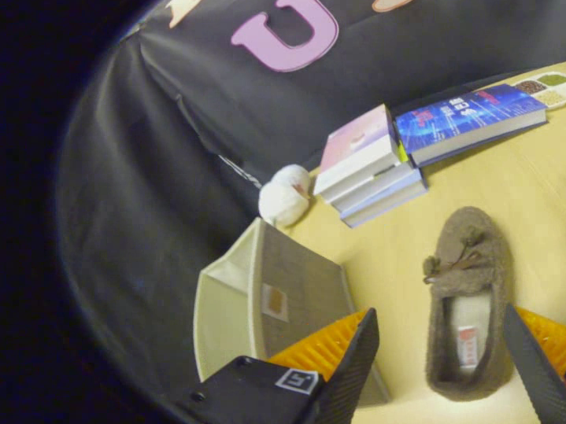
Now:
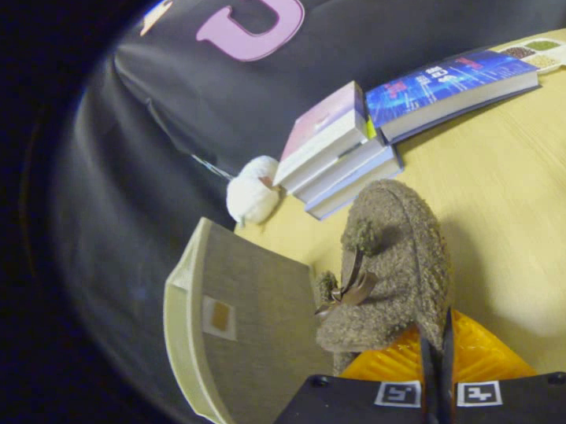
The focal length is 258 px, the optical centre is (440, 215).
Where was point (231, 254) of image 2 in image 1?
[283, 250]
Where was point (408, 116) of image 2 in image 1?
[435, 145]
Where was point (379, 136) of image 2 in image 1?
[409, 160]
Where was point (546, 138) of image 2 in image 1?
[548, 170]
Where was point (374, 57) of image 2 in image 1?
[401, 80]
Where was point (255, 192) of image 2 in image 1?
[288, 197]
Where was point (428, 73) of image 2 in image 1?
[452, 104]
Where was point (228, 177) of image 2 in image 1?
[255, 180]
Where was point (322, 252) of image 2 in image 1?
[353, 255]
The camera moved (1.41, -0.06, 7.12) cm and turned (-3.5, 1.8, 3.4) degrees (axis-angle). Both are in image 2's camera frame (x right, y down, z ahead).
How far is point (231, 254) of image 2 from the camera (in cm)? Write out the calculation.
Same point in image 1: (283, 250)
Lens distortion: too large to triangulate
Depth ≈ 19.7 cm
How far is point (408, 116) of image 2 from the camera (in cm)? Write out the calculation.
Same point in image 1: (435, 145)
Lens distortion: too large to triangulate
Depth ≈ 32.1 cm
